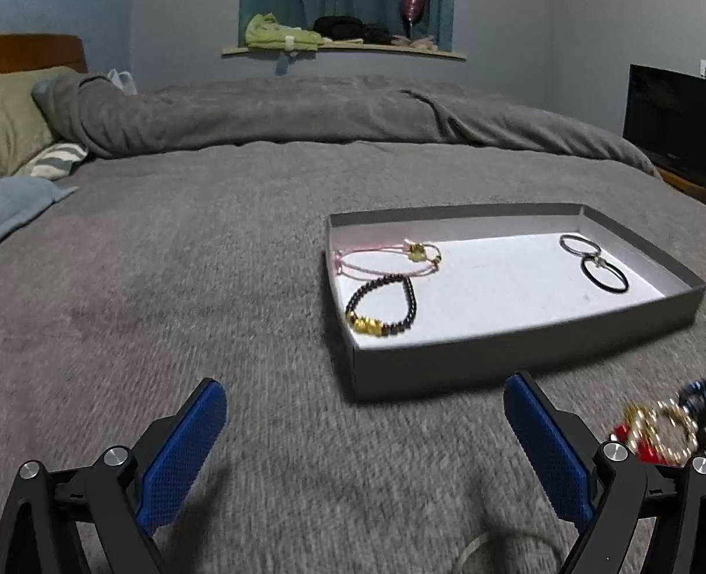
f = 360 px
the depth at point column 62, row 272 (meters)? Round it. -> 0.29
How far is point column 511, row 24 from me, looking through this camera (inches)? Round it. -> 73
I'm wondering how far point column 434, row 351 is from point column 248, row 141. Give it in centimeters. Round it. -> 76
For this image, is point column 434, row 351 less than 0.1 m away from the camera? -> no
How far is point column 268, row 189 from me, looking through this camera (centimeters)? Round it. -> 48
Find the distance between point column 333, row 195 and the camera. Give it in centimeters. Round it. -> 45
